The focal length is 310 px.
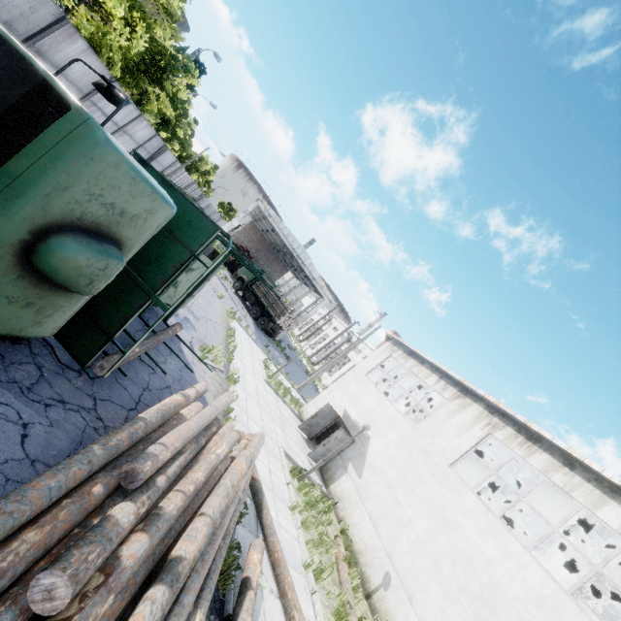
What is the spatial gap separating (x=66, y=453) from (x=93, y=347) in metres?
1.64

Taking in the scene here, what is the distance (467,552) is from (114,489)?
10.5 m

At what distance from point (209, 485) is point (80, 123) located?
567 cm

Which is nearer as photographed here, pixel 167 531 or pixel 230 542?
pixel 167 531

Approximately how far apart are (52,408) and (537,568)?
11968 mm

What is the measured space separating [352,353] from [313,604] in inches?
2056

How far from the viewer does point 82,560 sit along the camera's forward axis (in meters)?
2.68

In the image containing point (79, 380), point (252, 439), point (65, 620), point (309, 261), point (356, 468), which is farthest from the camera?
point (309, 261)

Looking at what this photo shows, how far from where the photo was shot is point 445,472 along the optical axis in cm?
1179

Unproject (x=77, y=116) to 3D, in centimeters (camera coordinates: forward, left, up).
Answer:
(318, 239, 198)

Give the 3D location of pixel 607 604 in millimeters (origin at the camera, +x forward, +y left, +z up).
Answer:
(17422, -16687, -16524)

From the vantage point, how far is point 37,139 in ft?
10.2

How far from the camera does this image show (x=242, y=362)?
1641 centimetres

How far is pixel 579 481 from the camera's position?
927 cm

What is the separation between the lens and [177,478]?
5082mm

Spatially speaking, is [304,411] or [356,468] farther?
[304,411]

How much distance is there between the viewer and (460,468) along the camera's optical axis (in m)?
25.2

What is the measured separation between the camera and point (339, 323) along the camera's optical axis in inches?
2857

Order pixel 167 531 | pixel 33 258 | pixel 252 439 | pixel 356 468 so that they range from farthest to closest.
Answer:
pixel 356 468, pixel 252 439, pixel 167 531, pixel 33 258

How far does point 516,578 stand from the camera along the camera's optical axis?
843 centimetres

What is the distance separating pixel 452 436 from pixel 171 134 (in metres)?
48.5

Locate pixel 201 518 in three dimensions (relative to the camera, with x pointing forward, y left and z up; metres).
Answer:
(4.32, 1.52, -2.90)

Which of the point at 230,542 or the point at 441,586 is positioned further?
the point at 441,586
